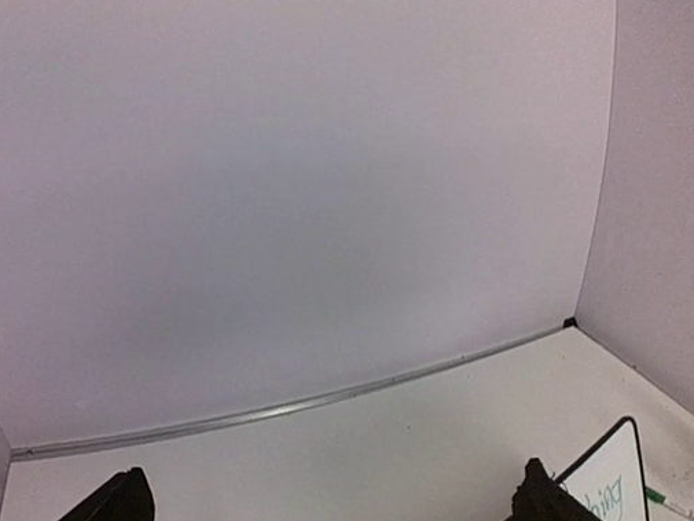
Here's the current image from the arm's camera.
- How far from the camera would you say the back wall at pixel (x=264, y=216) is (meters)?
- 0.625 m or so.
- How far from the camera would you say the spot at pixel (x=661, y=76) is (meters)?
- 0.655 m or so.
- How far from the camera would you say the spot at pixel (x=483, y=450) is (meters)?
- 0.637 m or so.
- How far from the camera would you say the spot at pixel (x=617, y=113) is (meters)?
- 0.770 m or so.
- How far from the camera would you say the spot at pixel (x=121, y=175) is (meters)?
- 0.534 m or so.
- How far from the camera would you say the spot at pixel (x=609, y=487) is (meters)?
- 0.381 m or so.
